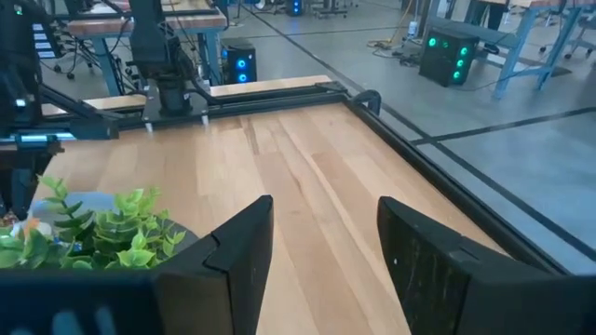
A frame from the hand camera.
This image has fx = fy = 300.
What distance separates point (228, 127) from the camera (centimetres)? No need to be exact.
60
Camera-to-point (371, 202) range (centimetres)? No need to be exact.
42
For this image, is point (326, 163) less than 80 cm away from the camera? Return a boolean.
True
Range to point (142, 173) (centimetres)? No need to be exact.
47
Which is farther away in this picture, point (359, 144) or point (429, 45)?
point (429, 45)
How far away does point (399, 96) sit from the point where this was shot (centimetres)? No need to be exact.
314
